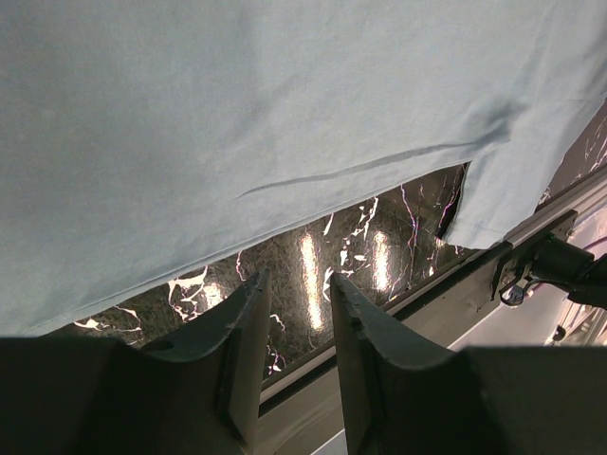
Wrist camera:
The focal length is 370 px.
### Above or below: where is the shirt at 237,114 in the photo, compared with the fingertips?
above

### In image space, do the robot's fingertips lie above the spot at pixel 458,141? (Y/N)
N

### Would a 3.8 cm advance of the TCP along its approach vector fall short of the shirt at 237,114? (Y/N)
Y

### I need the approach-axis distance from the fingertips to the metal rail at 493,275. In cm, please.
19.5 cm

